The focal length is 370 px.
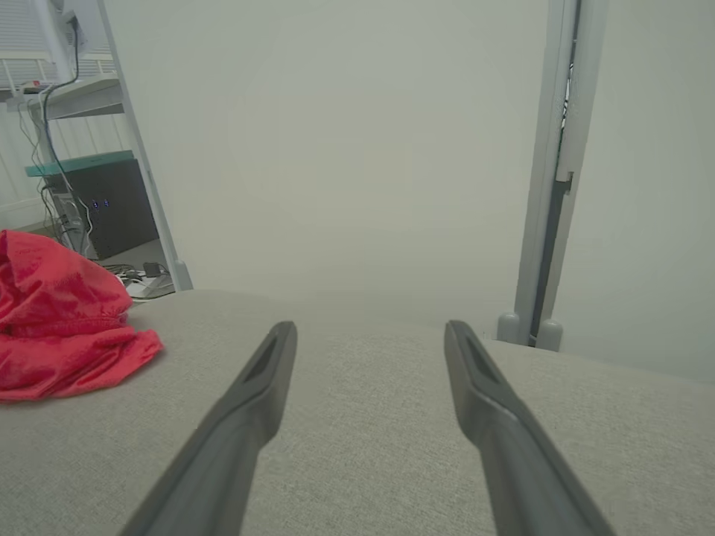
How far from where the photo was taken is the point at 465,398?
0.264 ft

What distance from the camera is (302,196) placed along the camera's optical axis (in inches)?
33.36

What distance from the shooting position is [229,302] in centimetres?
56.5

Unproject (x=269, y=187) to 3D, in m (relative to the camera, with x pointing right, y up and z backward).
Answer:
(-0.207, 0.186, -0.883)

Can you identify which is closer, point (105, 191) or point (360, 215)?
point (360, 215)

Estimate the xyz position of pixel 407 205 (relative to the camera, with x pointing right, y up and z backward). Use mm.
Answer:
(96, 121, -730)

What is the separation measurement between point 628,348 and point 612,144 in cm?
34.8

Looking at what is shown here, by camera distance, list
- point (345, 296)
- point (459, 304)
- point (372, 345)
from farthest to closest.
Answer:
point (345, 296) → point (459, 304) → point (372, 345)

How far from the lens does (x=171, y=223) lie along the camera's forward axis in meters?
1.118

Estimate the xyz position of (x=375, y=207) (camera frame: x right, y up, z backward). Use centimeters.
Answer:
(3.7, 12.3, -76.5)

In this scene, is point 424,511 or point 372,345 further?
point 372,345

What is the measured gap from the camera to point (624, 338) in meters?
0.617

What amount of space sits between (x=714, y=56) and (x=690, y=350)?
0.430m

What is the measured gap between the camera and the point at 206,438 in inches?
2.61

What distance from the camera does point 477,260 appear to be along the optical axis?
27.65 inches

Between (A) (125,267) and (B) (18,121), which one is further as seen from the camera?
(B) (18,121)

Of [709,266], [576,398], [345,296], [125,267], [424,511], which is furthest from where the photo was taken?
[125,267]

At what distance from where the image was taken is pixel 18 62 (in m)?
2.518

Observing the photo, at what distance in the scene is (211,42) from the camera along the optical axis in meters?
0.809

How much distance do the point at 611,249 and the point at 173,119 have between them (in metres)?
0.997

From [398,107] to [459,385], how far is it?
2.184 ft

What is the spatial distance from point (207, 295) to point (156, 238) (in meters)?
2.133

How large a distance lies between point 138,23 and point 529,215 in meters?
0.967
